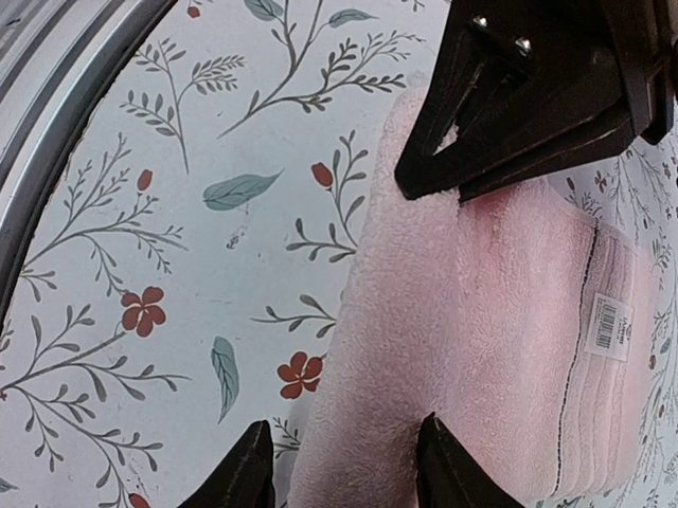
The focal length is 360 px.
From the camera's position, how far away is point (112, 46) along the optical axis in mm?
124

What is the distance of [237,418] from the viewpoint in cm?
12.0

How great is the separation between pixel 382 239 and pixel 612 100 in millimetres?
84

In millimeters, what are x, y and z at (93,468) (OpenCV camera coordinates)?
(-96, 84, 101)

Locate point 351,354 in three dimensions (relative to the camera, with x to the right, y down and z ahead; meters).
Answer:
(0.003, 0.030, 0.105)

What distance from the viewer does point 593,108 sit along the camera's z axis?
7.7 centimetres

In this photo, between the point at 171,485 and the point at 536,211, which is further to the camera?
the point at 536,211

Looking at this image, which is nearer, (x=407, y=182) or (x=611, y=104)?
(x=611, y=104)

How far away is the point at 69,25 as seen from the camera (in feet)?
0.387

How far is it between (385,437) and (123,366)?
94 mm

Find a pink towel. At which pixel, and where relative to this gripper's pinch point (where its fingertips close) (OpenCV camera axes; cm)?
(360, 424), offset (0.4, -0.3, 0.2)

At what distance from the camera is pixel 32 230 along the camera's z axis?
0.107 m

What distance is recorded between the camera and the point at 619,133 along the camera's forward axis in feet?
0.283

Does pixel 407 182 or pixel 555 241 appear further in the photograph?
pixel 555 241

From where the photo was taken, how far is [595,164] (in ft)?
0.629

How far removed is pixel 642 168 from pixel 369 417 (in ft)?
0.930

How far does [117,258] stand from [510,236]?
157mm

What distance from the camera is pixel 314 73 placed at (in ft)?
0.481
